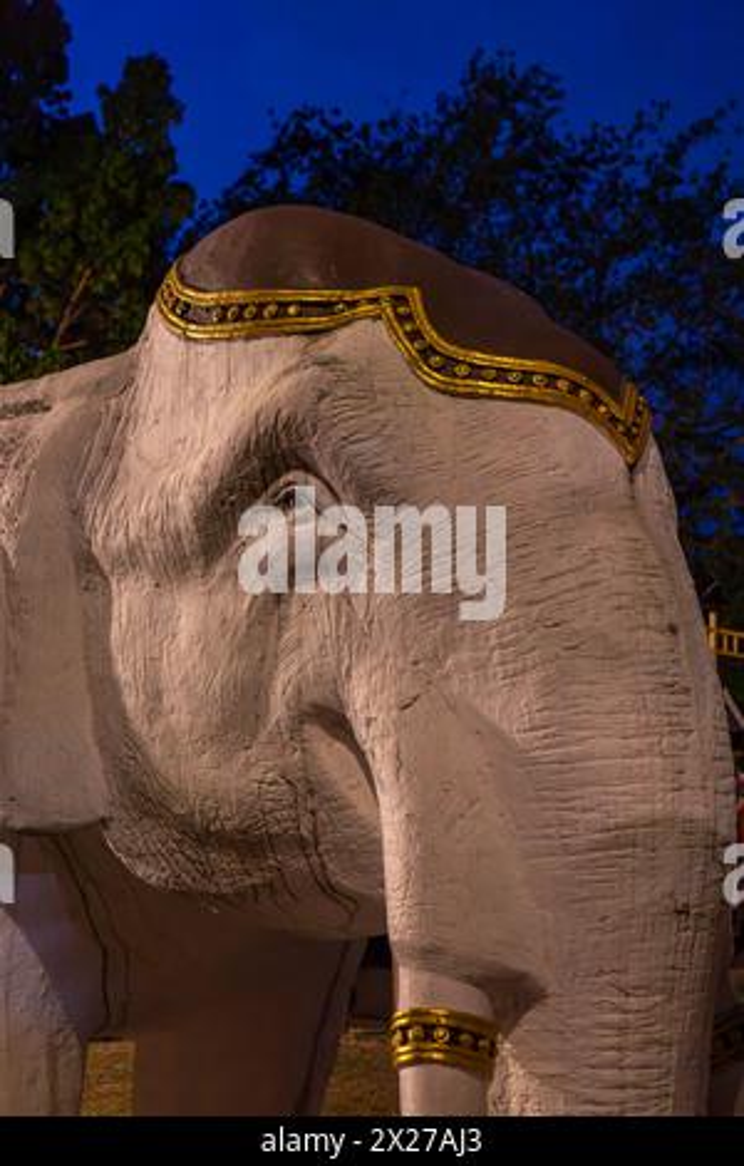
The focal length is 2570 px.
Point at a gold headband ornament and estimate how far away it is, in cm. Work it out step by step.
Pixel: (410, 343)
Opposite edges: (167, 284), (648, 413)
Apparent span = √((648 - 167)² + (413 - 284)²) = 498 px
True span ≈ 85.0 cm
Distance from the camera = focal length × true span / apparent span = 2570 × 85.0 / 498 = 438.7 cm
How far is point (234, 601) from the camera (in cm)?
448.2
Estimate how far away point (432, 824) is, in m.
4.137
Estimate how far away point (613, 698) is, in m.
4.079
